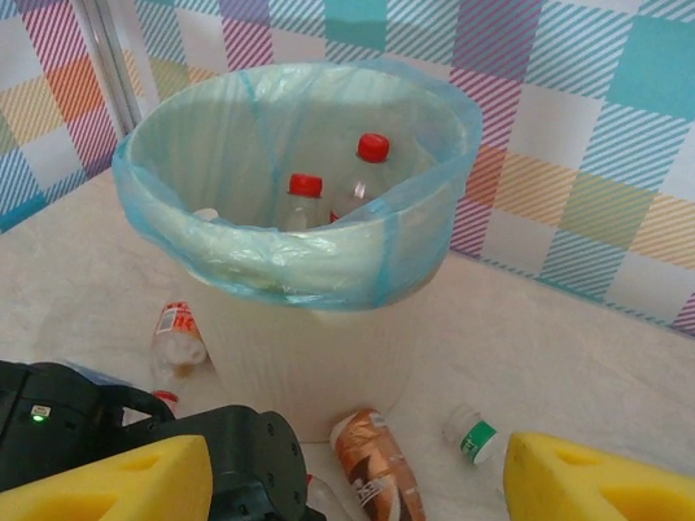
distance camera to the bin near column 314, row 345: 15 inches
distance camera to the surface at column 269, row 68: 19 inches
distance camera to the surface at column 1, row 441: 8 inches
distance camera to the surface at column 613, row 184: 23 inches
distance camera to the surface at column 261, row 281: 13 inches
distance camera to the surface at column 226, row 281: 13 inches
